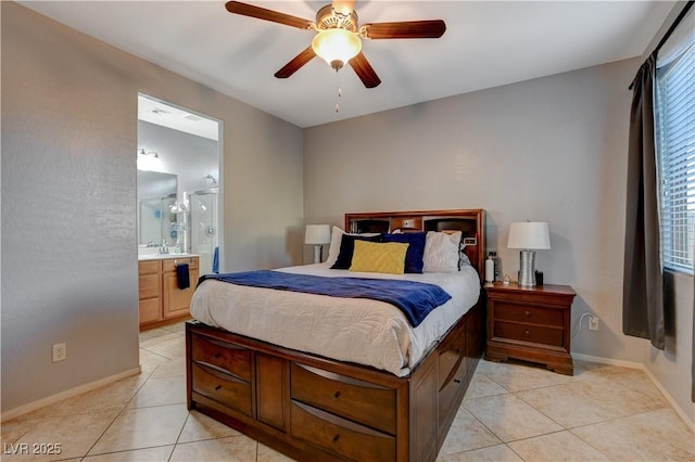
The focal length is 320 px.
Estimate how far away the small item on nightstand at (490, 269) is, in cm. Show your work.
Edges: (490, 255), (490, 283)
Actual span: about 28.6 cm
Span in the image = 283 - 255 = 28 px
Depth = focal length * actual span / span in the image = 320 * 28.6 / 28 = 326.9 cm
